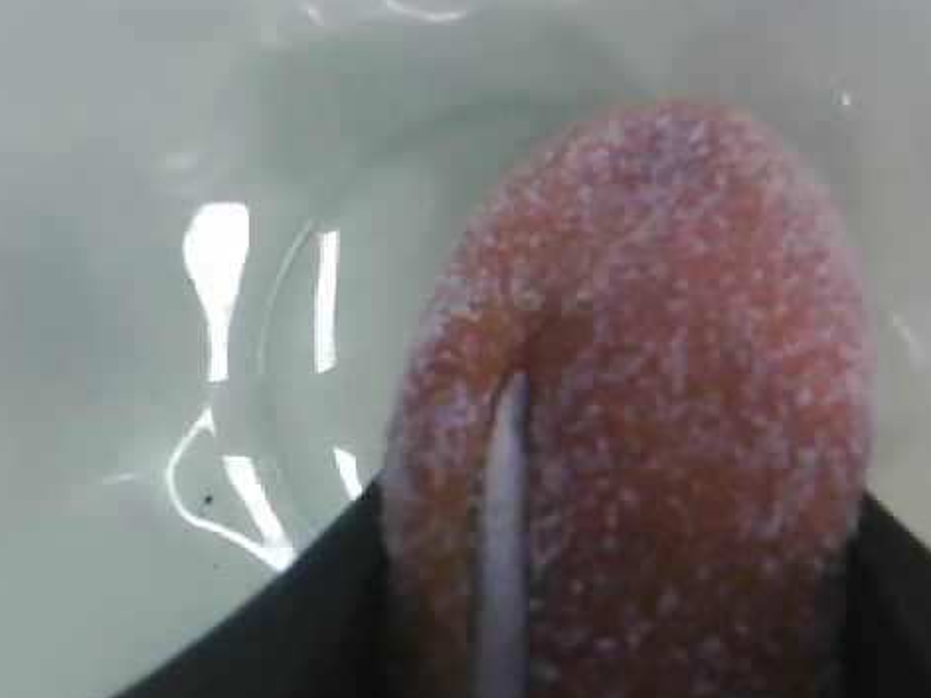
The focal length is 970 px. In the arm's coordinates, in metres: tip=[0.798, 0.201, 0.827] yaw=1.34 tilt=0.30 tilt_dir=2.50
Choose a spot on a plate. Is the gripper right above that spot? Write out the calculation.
Plate: at (200, 74)
Spot straight below the gripper: (612, 534)
Gap right in the image ~ -0.054 m
Gap up in the image ~ 0.058 m
Image right, in the arm's axes = (cos(yaw), sin(yaw)) = (cos(1.34), sin(1.34)) = (0.229, 0.973)
Image up, in the arm's axes = (-sin(yaw), cos(yaw)) = (-0.973, 0.229)
Move = gap right * image right + gap up * image up = -0.054 * (0.229, 0.973) + 0.058 * (-0.973, 0.229) = (-0.069, -0.039) m
Target = tip + move = (0.798, 0.201) + (-0.069, -0.039) = (0.729, 0.162) m
Length of the move = sqrt((-0.069)**2 + (-0.039)**2) = 0.079 m
Lined up (within 0.02 m)? 0.079 >= 0.02, so no
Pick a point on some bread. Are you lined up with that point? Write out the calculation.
Bread: at (653, 410)
Spot straight below the gripper: (612, 534)
Gap right in the image ~ 0.000 m
Gap up in the image ~ 0.022 m
Image right, in the arm's axes = (cos(yaw), sin(yaw)) = (cos(1.34), sin(1.34)) = (0.229, 0.973)
Image up, in the arm's axes = (-sin(yaw), cos(yaw)) = (-0.973, 0.229)
Move = gap right * image right + gap up * image up = 0.000 * (0.229, 0.973) + 0.022 * (-0.973, 0.229) = (-0.021, 0.005) m
Target = tip + move = (0.798, 0.201) + (-0.021, 0.005) = (0.777, 0.206) m
Length of the move = sqrt((-0.021)**2 + 0.005**2) = 0.022 m
Lined up (within 0.02 m)? 0.022 >= 0.02, so no
